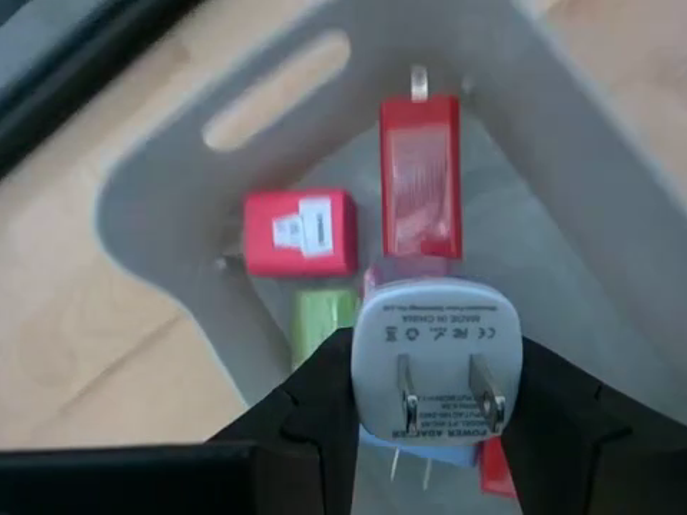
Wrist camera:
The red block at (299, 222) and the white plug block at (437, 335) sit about 0.100 m from each other.
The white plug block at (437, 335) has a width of 0.030 m.
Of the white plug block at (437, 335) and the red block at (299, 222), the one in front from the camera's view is the white plug block.
